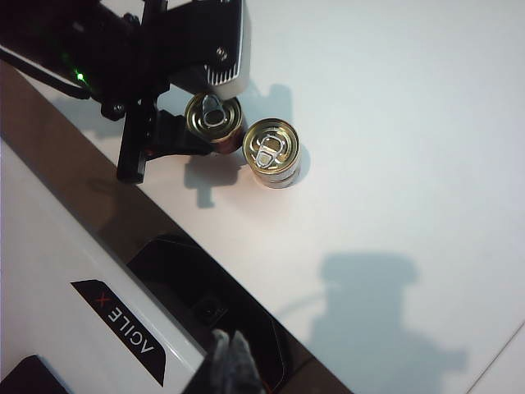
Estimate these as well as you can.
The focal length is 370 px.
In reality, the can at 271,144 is 5.3 centimeters wide.
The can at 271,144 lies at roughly 35.0 centimeters from the camera.
